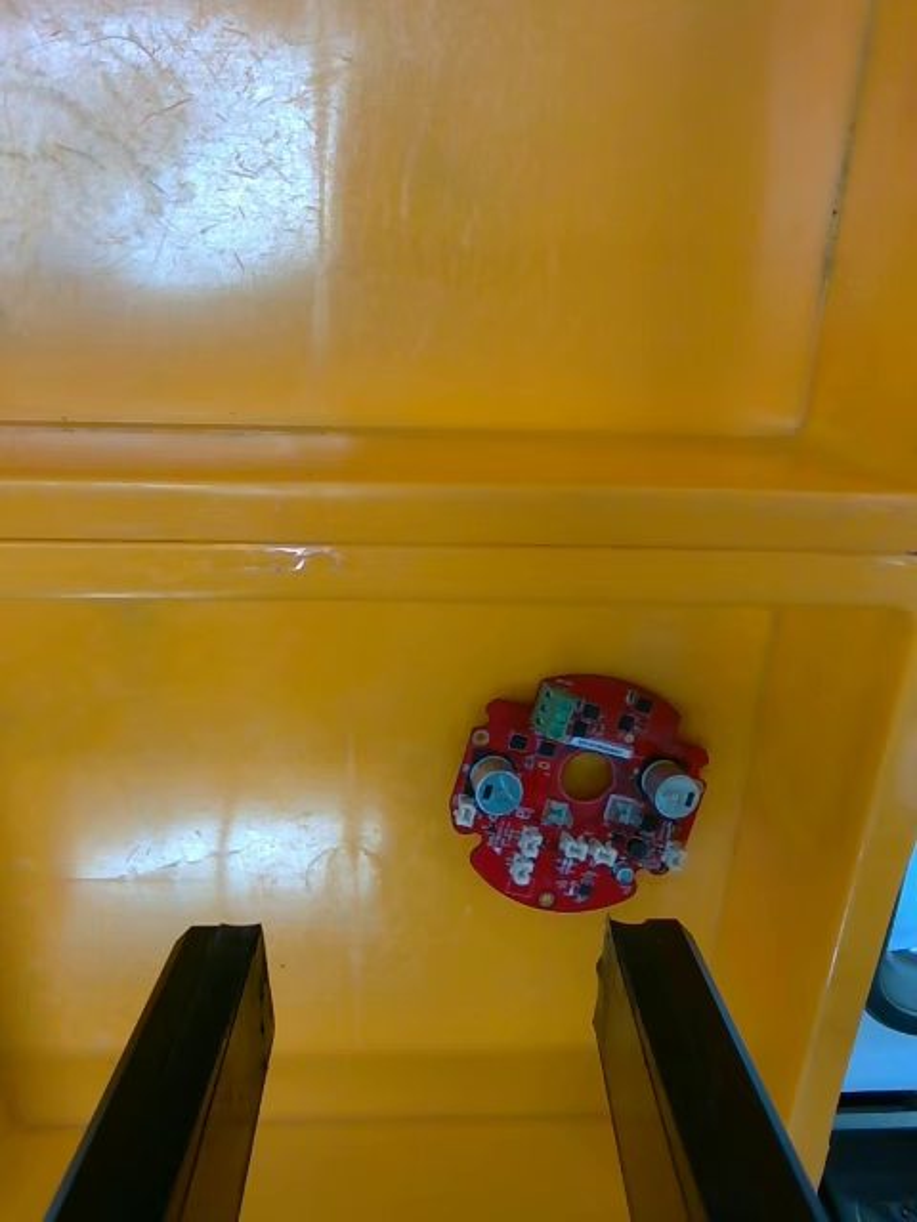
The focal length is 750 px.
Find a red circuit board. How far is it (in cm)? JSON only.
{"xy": [514, 783], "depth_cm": 25.2}
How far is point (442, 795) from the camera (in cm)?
28.0
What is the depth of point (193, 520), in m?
0.178
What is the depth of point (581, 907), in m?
0.282
